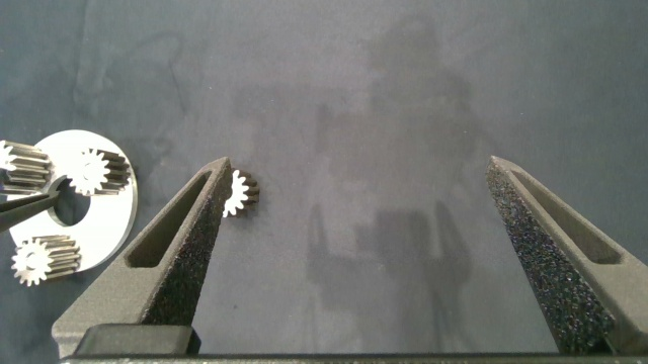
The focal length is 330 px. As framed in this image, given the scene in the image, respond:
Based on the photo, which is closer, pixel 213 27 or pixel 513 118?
pixel 513 118

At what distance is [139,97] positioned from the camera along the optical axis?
32.0 cm

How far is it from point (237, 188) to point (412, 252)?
0.498 ft

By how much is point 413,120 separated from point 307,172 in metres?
0.100

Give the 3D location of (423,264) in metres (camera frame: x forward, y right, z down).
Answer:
(0.265, 0.077, 0.066)

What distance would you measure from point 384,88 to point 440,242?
13.7 centimetres

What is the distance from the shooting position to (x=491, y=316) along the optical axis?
9.94 inches

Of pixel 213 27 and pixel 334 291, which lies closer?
pixel 334 291

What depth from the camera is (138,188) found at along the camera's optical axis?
1.021 ft

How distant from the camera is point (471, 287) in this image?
0.257 meters

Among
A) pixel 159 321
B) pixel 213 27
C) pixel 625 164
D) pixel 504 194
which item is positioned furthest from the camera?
pixel 213 27

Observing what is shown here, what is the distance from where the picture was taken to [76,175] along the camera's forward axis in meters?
0.284

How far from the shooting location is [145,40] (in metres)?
0.325

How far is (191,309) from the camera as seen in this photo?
3.54 inches

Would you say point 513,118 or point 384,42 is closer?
point 513,118

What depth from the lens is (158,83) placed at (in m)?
0.318

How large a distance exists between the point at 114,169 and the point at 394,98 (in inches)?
9.95

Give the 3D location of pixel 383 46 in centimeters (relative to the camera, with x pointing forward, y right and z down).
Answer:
(28.6, 4.8, -11.9)

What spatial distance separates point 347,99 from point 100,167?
22.0cm

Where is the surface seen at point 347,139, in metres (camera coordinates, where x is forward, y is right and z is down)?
(0.283, 0.016, -0.037)

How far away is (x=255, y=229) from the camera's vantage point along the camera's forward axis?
0.290m

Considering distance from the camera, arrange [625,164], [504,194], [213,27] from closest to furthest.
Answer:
[504,194] < [625,164] < [213,27]

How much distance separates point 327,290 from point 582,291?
21.9 centimetres
